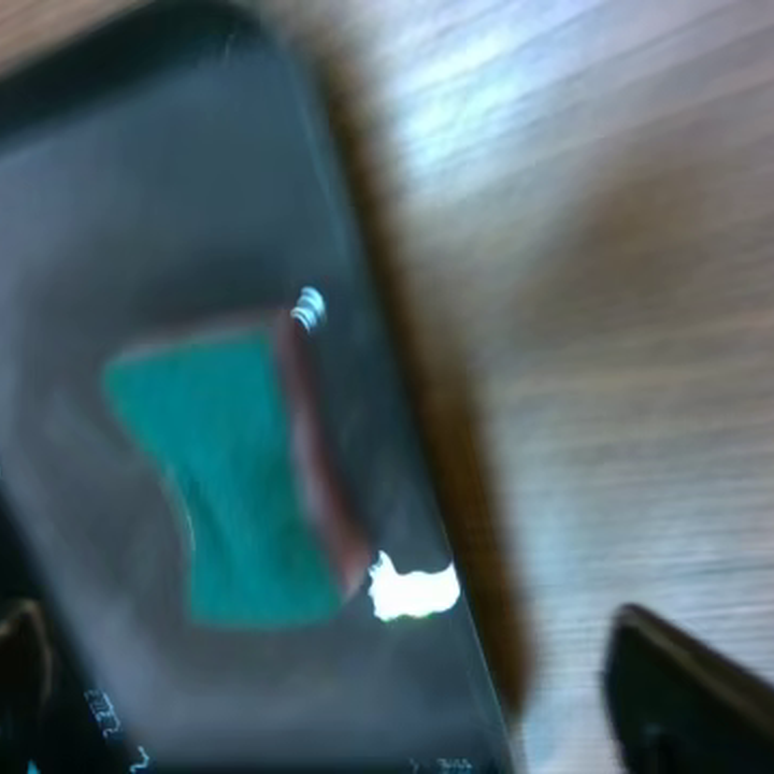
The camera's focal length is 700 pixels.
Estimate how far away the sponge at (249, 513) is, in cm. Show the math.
Actual span ~ 9.9 cm
Opposite edges: (196, 332), (283, 626)
Span in the image = sqrt((283 - 196)**2 + (626 - 332)**2) = 307 px
Distance from the camera = focal length * actual span / span in the image = 700 * 9.9 / 307 = 22.6 cm
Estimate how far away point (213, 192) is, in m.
0.204
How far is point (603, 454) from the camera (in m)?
0.200
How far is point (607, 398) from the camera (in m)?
0.194
